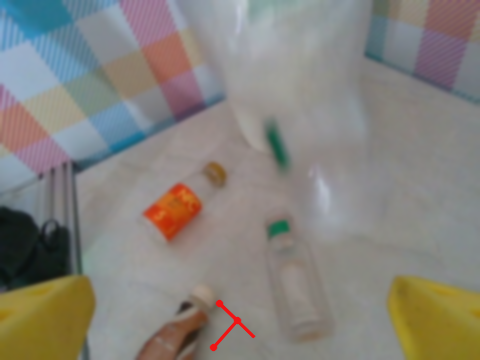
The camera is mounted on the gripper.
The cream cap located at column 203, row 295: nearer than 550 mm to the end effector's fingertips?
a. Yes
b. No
a

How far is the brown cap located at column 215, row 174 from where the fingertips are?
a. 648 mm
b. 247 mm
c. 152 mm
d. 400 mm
d

